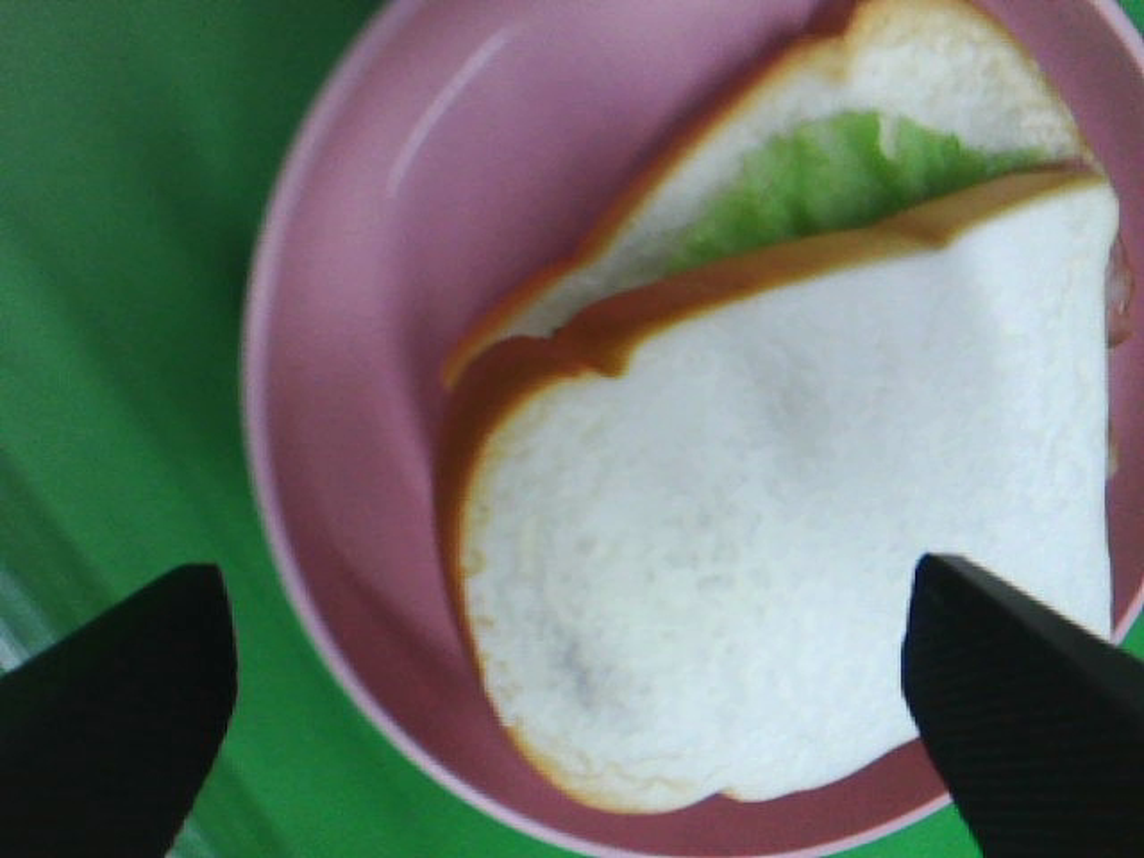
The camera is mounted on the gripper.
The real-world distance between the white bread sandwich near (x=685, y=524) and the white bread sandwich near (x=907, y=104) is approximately 0.091m.
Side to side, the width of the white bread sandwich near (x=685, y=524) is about 0.135m.
